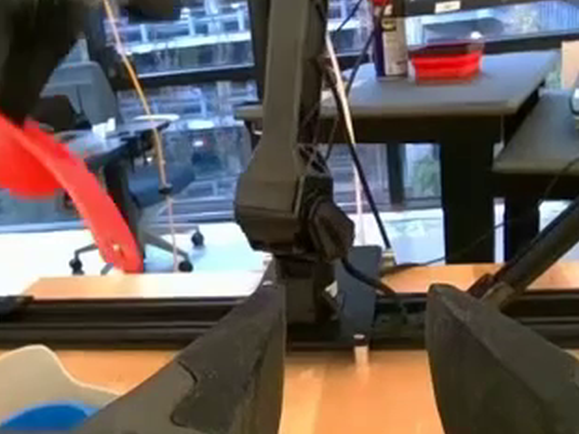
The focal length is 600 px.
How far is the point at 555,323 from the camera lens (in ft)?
1.688

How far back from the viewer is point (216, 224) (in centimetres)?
331.8

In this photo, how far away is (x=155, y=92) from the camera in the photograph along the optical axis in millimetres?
3316

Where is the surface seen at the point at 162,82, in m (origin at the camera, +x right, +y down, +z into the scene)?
(-0.695, -0.738, 3.302)

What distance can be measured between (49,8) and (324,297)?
0.341 m

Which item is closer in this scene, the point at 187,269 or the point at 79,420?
the point at 79,420

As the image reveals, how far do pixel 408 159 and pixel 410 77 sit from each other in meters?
2.078

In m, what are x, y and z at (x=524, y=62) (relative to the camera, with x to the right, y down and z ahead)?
(0.461, -0.305, 1.169)

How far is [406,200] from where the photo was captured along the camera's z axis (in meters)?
3.214

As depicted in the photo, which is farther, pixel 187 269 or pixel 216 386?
pixel 187 269

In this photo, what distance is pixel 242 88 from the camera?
3254mm

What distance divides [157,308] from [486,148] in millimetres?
498

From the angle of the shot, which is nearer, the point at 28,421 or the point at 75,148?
the point at 28,421

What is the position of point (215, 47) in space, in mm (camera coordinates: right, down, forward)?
(-401, -912, 3224)

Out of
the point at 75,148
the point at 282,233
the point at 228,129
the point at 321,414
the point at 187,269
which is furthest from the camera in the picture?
the point at 228,129

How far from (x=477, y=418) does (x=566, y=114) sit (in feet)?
3.462

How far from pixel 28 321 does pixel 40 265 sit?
2696 millimetres

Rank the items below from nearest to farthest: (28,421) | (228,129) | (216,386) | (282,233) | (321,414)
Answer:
(216,386)
(28,421)
(321,414)
(282,233)
(228,129)

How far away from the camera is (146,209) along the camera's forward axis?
2.468m

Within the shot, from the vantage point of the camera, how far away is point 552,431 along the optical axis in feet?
0.206

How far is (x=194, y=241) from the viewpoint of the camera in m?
3.041

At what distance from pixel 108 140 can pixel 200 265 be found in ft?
2.934

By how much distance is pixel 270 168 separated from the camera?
1.641 feet
